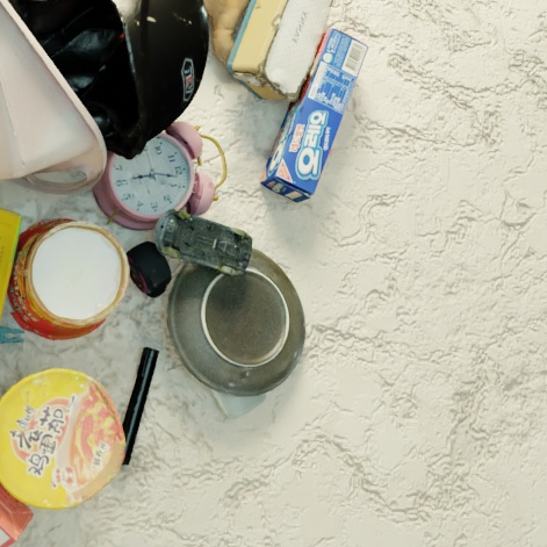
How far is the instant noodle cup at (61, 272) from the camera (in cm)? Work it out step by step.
Opposite edges: (9, 280), (129, 279)
Physical size parallel to the image plane ≈ 13.0 cm
Size in pixels = √((129 - 9)² + (280 - 279)²) = 120 px
Focal length ≈ 1070 px
Depth = focal length × physical size / size in pixels = 1070 × 13.0 / 120 = 115.9 cm
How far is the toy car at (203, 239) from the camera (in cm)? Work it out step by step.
Opposite edges: (155, 228), (251, 257)
Physical size parallel to the image plane ≈ 11.3 cm
Size in pixels = √((251 - 155)² + (257 - 228)²) = 100 px
Depth = focal length × physical size / size in pixels = 1070 × 11.3 / 100 = 120.9 cm
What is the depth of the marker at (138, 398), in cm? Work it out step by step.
Opposite edges: (153, 348), (122, 463)
Physical size parallel to the image plane ≈ 13.4 cm
Size in pixels = √((153 - 122)² + (463 - 348)²) = 119 px
Depth = focal length × physical size / size in pixels = 1070 × 13.4 / 119 = 120.5 cm
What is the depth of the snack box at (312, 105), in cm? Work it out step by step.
Opposite edges: (347, 34), (283, 196)
Physical size parallel to the image plane ≈ 21.0 cm
Size in pixels = √((347 - 283)² + (196 - 34)²) = 174 px
Depth = focal length × physical size / size in pixels = 1070 × 21.0 / 174 = 129.1 cm
